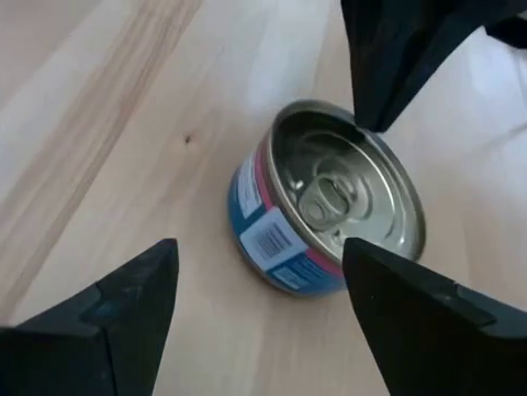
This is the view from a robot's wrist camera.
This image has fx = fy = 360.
Tell me the gap between the fingertips and the can near (325, 215). Use millimeters. Digits only.

53

